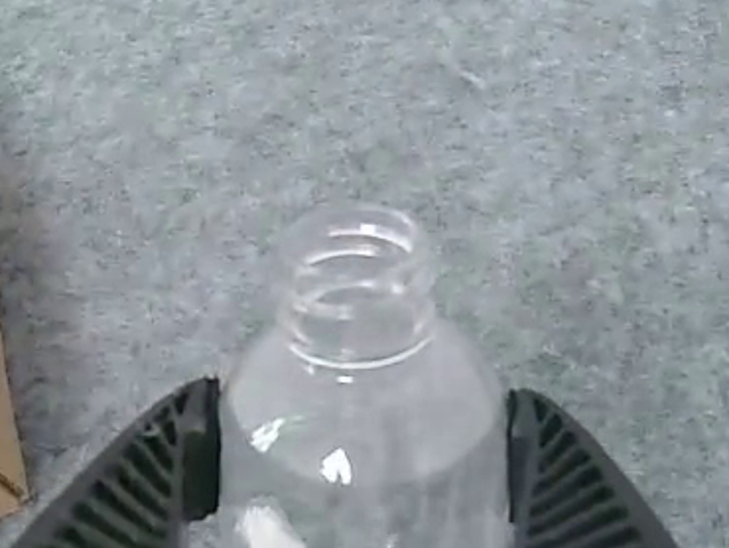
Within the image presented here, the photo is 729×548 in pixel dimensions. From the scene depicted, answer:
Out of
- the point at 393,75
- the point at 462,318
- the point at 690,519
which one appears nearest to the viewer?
the point at 690,519

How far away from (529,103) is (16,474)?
24.7cm

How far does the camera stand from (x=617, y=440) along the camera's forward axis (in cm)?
28.8

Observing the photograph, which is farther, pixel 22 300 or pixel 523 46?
pixel 523 46

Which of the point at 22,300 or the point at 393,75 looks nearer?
the point at 22,300

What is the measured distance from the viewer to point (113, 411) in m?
0.305

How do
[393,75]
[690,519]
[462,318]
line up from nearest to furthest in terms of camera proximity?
[690,519] < [462,318] < [393,75]

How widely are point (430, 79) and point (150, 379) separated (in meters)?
0.181

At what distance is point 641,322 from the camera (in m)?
0.315

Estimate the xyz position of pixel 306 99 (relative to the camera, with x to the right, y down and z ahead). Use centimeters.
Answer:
(-2.5, -7.7, 39.1)

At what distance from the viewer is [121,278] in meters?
0.338

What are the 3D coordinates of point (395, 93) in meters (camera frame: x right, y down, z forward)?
(0.013, -0.079, 0.390)

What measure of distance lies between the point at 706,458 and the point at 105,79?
29.6cm

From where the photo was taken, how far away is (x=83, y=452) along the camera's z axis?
0.975 feet

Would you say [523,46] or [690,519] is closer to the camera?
[690,519]

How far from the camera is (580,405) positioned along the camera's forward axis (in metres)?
0.296

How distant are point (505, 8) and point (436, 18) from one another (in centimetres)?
3.3

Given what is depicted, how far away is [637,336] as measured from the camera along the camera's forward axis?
1.021 ft

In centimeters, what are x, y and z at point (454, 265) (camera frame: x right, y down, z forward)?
(3.4, -0.3, 33.5)

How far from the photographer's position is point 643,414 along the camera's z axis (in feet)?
0.960

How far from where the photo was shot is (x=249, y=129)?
0.382 metres

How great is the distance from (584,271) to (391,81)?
0.128m

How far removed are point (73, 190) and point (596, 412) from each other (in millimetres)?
223
